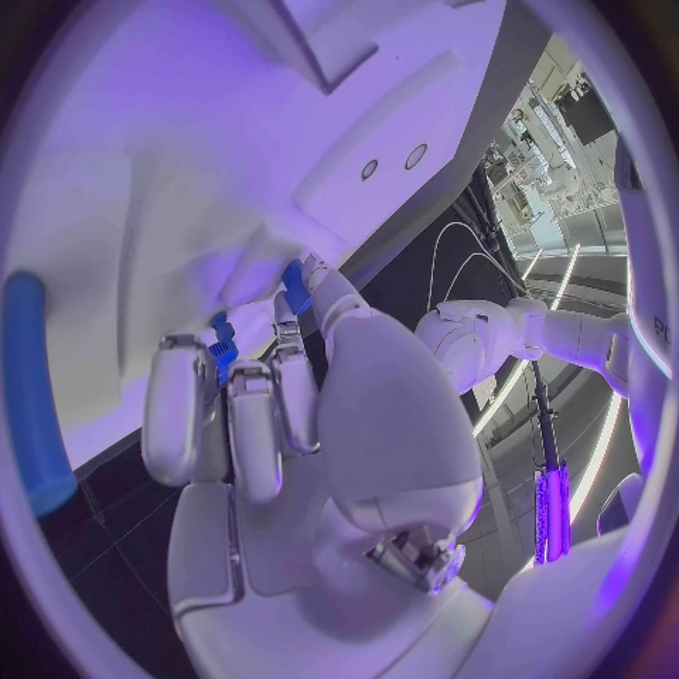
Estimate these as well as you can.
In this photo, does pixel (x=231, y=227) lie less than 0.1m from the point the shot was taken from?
Yes.
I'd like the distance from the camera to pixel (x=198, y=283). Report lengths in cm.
Around 8.5cm.
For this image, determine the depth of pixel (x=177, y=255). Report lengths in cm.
It's 6.1cm away.
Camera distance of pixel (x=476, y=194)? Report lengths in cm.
Maybe 50.8cm.
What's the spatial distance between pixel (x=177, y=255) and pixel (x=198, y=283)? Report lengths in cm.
They're about 2.5cm apart.
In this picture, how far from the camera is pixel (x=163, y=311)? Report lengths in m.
The depth is 0.075m.
